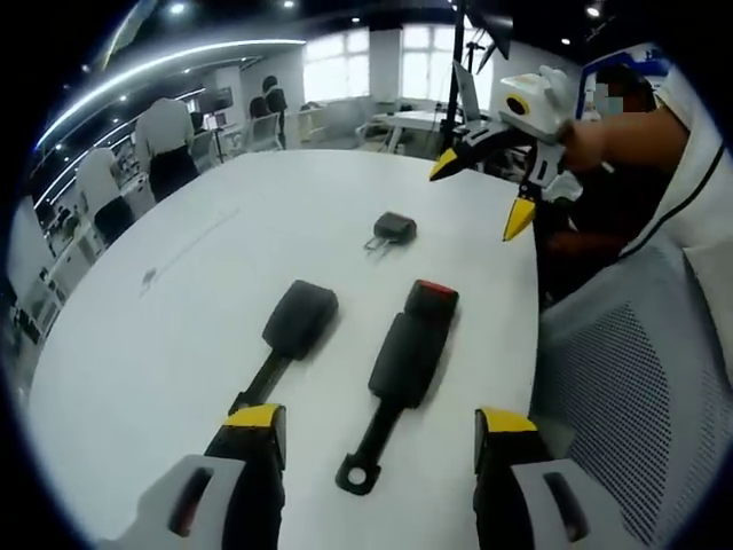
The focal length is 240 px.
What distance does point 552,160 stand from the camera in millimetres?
186

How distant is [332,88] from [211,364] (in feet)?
16.02

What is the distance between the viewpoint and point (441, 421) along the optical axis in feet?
0.56

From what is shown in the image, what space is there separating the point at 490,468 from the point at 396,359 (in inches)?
4.73

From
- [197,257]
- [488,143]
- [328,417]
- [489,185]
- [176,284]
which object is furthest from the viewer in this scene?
[489,185]

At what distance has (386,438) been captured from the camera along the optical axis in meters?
0.16

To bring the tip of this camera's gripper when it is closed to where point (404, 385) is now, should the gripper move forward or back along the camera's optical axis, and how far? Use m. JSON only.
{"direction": "forward", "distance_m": 0.058}

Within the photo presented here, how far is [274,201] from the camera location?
42.5cm

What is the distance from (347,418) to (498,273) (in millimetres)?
251

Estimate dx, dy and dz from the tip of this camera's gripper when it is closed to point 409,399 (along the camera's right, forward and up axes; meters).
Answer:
(0.022, 0.056, -0.023)

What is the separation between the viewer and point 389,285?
0.891ft

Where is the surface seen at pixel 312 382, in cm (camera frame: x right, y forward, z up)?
(-5.5, 19.3, -7.7)

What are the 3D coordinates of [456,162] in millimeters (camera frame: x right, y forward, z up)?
(91, 240, 148)

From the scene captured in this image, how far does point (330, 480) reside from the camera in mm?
137

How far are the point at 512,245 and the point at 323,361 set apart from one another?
321 mm

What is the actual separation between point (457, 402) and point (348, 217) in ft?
1.01

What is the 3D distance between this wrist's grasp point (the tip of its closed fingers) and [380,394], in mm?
64

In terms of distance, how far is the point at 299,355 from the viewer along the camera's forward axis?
20.3cm

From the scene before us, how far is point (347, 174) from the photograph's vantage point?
518 millimetres

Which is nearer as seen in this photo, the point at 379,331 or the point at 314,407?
the point at 314,407

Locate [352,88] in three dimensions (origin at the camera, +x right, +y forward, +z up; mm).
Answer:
(-447, 3296, 3719)

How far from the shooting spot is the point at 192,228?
0.37 metres

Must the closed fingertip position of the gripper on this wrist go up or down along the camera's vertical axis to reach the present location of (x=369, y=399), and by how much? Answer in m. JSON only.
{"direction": "down", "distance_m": 0.029}

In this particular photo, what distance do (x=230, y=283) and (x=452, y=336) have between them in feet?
0.88

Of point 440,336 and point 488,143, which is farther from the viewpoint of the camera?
point 488,143

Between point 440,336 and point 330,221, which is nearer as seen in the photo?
point 440,336

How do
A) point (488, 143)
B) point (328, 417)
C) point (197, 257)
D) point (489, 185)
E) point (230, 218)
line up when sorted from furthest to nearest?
point (489, 185), point (230, 218), point (197, 257), point (488, 143), point (328, 417)
